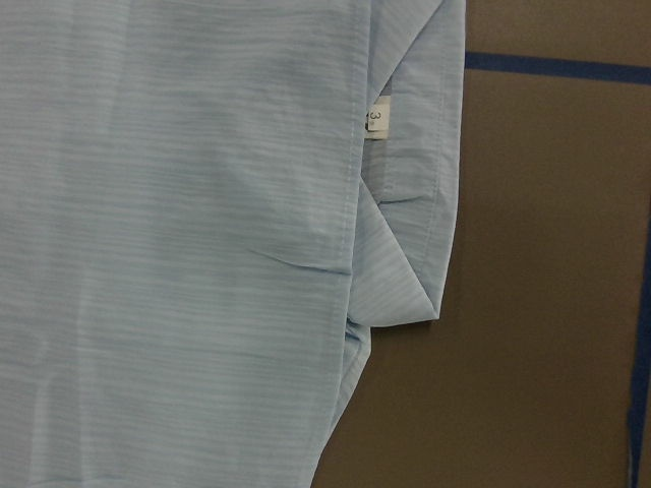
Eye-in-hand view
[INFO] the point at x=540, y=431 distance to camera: 26 cm
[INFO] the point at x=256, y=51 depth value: 28 cm
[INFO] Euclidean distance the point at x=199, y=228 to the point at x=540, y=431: 22 cm
